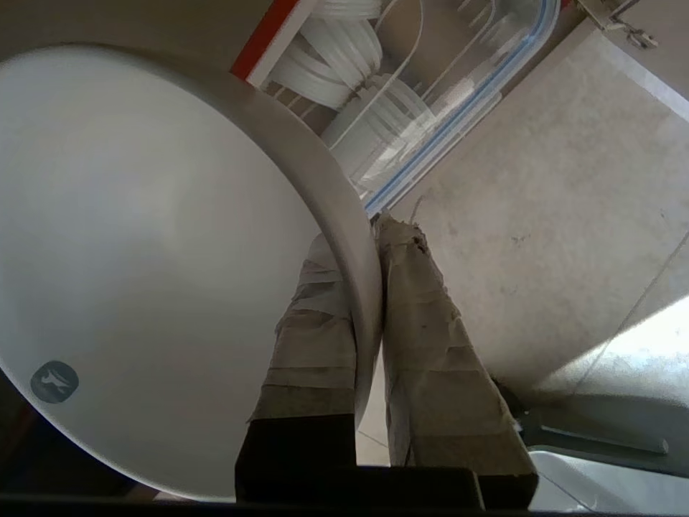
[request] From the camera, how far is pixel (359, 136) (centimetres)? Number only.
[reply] 39.9
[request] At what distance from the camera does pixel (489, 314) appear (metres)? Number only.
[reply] 0.719
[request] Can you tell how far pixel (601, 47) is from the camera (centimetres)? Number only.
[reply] 54.8
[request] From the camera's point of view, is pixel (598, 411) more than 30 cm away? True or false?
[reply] true
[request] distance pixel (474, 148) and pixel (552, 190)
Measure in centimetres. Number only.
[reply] 11.8
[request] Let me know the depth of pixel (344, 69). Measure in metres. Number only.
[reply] 0.379
